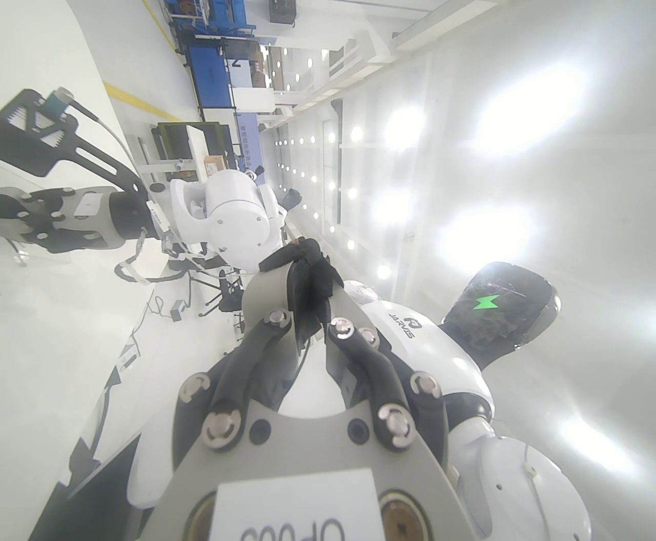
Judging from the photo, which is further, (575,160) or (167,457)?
(575,160)

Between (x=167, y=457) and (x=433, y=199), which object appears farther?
(x=433, y=199)

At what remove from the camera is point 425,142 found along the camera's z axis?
229.20 inches

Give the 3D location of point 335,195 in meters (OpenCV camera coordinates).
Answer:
(0.715, -2.569, 7.984)

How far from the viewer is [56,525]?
18.33 inches

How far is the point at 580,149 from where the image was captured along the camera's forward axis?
350.9cm

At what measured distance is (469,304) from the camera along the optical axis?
1.803 ft

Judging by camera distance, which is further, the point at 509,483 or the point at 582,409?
the point at 582,409

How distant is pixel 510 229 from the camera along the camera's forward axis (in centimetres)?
446.2

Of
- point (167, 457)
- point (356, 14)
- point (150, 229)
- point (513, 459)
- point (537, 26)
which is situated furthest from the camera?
point (356, 14)

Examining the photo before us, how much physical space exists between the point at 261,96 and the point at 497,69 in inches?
214.74

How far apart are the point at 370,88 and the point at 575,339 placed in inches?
300.42

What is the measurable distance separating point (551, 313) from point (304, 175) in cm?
784.7

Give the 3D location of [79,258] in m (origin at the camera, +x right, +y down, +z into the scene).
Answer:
(-0.385, -0.017, 0.372)

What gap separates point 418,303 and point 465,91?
5.144 m

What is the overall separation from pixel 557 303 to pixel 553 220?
16.360ft

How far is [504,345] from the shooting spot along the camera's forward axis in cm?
50.3

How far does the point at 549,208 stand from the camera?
12.806 ft

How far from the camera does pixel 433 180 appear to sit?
5769mm

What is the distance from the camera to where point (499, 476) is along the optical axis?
293 millimetres

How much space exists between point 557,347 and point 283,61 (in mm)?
9163

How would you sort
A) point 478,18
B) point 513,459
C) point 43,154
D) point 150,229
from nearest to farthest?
point 43,154
point 150,229
point 513,459
point 478,18

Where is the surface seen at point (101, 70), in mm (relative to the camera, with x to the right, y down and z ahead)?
(-1724, -1594, 1840)
